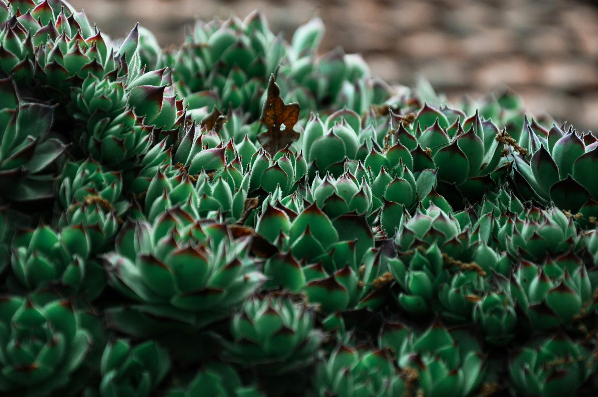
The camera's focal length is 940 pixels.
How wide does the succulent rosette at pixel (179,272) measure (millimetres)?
56 millimetres.
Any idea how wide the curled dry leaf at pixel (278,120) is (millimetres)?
20 millimetres.
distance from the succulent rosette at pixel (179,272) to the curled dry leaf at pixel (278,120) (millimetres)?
158 millimetres.
